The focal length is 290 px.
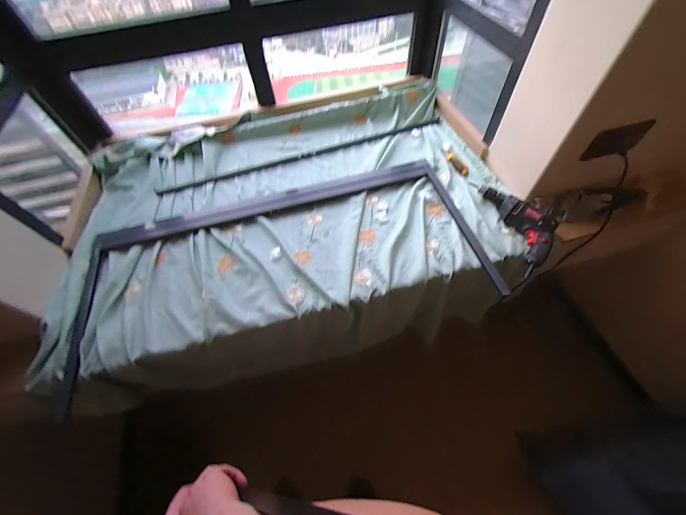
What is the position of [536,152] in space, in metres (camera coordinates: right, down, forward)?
(0.569, -0.309, 0.862)

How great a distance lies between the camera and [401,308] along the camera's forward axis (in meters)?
0.950

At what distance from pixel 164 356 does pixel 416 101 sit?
1327mm

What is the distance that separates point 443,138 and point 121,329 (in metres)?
1.257

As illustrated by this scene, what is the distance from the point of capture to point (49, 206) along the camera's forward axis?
4.722ft

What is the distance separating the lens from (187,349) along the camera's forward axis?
79.7 centimetres

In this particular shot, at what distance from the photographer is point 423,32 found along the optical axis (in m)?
1.229

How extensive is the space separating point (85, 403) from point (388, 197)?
3.548ft

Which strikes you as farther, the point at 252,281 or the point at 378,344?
the point at 378,344

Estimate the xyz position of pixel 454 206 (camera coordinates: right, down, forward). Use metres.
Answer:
(0.374, -0.173, 0.987)

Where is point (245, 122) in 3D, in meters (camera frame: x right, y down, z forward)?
(-0.424, -0.585, 1.272)

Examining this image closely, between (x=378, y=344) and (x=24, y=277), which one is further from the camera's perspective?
(x=378, y=344)

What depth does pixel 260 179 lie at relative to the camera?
3.681ft

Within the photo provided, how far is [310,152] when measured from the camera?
1201 mm

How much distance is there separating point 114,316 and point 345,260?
651 mm

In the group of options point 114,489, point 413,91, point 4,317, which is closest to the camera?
point 4,317

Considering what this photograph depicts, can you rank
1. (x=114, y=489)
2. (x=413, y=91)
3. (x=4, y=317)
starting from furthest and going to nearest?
(x=413, y=91) > (x=114, y=489) > (x=4, y=317)

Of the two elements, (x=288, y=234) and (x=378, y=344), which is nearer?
(x=288, y=234)

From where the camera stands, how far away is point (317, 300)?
0.833 meters

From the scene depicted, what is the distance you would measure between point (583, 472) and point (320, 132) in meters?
1.712

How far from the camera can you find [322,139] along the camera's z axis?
1.259 metres

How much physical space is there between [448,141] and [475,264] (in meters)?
0.557

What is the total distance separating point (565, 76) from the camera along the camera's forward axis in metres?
0.714
